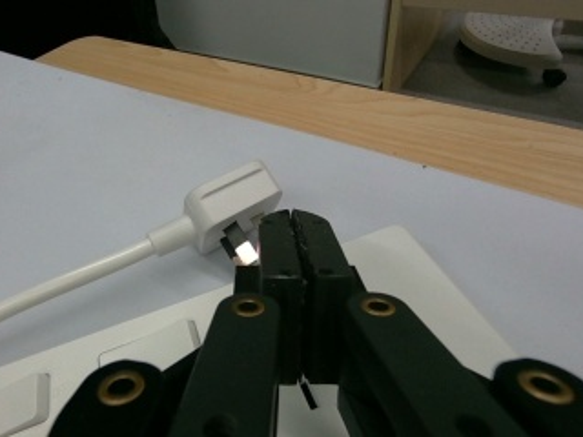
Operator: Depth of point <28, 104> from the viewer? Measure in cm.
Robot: 27.5
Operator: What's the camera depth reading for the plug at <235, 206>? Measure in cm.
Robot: 14.3
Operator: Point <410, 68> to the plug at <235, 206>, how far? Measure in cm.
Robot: 153.3
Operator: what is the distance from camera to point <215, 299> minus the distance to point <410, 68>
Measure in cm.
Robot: -137.6
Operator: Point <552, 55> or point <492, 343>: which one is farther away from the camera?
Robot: point <552, 55>
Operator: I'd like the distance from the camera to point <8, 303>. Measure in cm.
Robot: 12.6
